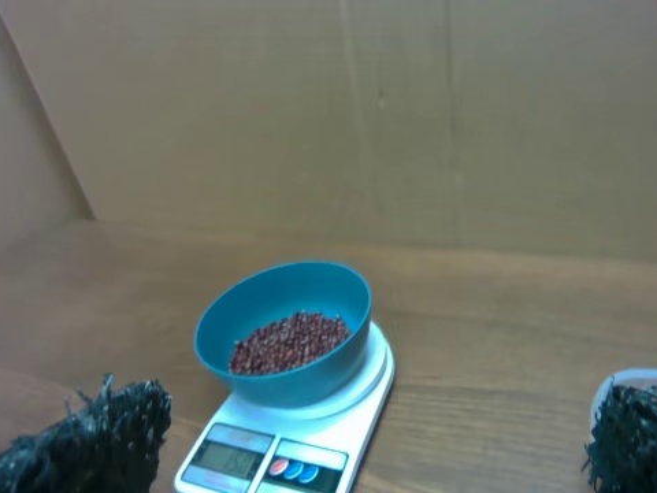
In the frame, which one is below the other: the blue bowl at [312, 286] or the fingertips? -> In the frame, the fingertips are below the blue bowl at [312, 286].
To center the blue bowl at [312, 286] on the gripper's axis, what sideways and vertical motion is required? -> To center the blue bowl at [312, 286] on the tool axis, the gripper moves 9 cm left and 18 cm down.
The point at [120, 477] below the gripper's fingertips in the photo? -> Yes.
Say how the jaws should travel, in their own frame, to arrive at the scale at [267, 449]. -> Head 11 cm left, 25 cm down and 20 cm forward.
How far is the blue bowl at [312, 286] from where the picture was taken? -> It's about 50 cm away.
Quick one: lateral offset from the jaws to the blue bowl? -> Should be 9 cm left.
